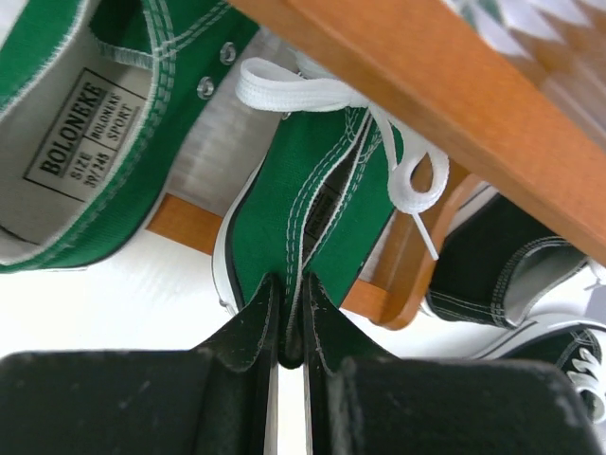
Q1. Report the depth value at the point at (272, 298). [cm] Just the number.
A1. 11.0

Q2. distance the point at (539, 319) and the point at (28, 409)
[cm] Just the number.
A2. 36.8

Q3. distance from camera to the point at (102, 236), in cm? Just the number.
A3. 12.2

Q4. Estimate how far from the lens the point at (138, 301) is. [cm] Just the number.
A4. 19.2

Q5. Checking: how far is the point at (111, 61) from my camera right now, in cm? Just the number.
A5. 15.5

Q6. How far is the point at (28, 409) from where the picture was taken, in cm? Just the number.
A6. 3.1

